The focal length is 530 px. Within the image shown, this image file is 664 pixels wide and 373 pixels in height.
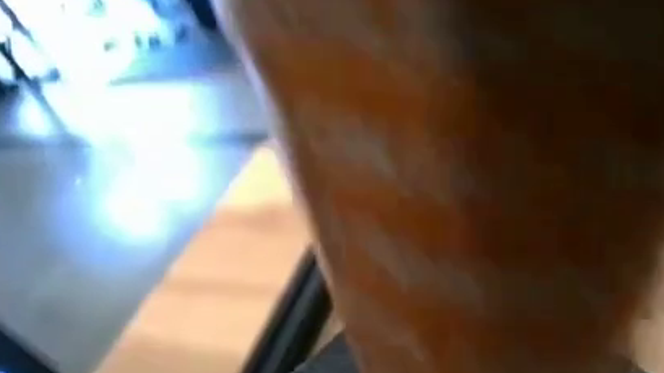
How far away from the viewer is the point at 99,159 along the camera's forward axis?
254.8cm

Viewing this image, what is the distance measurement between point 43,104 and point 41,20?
2.158 feet

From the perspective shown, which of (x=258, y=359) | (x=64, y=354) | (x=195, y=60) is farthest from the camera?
(x=195, y=60)

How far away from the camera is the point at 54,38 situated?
3.788 m

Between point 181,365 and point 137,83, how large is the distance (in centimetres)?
307.3

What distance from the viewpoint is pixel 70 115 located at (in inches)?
122.34

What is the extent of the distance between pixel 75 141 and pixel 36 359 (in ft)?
4.890

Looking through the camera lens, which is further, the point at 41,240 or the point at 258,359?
the point at 41,240

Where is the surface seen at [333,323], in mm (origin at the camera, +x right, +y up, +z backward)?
(1, -70, -266)

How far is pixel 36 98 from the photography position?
11.696 ft

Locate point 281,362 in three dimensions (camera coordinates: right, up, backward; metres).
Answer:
(-0.023, -0.083, -0.246)

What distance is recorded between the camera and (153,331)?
1.047 ft

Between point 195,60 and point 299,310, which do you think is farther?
point 195,60

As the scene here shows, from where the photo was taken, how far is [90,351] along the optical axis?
1579 millimetres

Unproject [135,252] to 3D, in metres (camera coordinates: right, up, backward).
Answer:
(-0.659, -0.228, -1.879)

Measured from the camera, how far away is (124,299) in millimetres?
1706

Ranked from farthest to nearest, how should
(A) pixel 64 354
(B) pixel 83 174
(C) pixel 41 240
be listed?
(B) pixel 83 174 → (C) pixel 41 240 → (A) pixel 64 354

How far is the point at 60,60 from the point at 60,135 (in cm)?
113.7

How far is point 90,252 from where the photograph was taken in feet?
6.495

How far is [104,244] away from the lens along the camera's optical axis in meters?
1.992

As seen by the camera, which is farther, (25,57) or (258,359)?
(25,57)

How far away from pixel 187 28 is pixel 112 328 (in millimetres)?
2437

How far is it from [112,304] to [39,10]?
2712 mm
